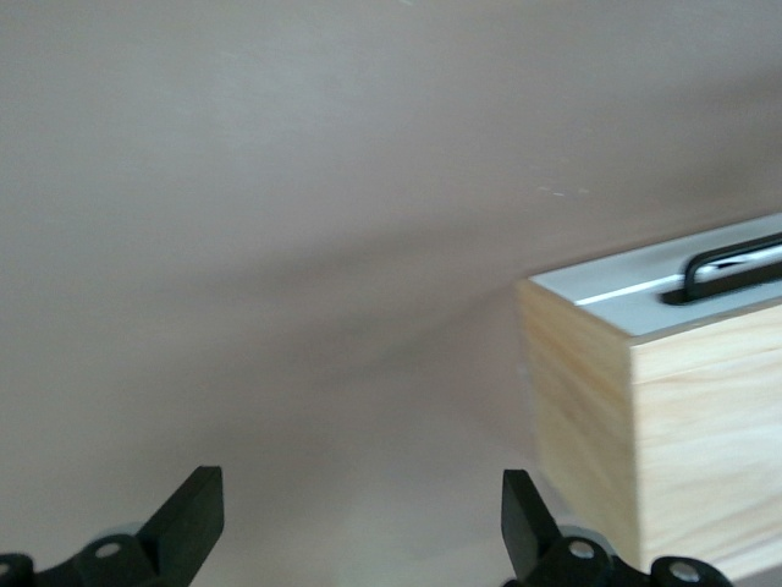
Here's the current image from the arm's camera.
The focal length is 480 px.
### If I tell the robot to shift its gripper leftward in the camera frame, will that help it reach the handle near [693, 290]?
No

### Which way should the gripper drift, left or right, to steer clear of the handle near [693, 290]?
Left

